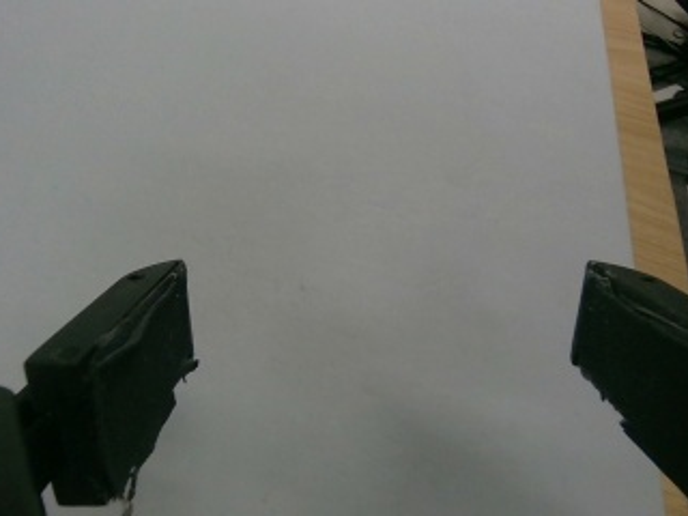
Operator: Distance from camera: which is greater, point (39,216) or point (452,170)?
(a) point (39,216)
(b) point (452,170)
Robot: b
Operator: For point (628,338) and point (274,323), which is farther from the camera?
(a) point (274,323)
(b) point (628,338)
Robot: a
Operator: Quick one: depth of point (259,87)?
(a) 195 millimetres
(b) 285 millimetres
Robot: a
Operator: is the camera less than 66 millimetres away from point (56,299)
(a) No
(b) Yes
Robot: a
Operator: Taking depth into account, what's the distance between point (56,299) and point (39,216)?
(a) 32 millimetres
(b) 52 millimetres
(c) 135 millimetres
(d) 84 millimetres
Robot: a
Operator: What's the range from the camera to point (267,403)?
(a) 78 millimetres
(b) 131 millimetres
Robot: b
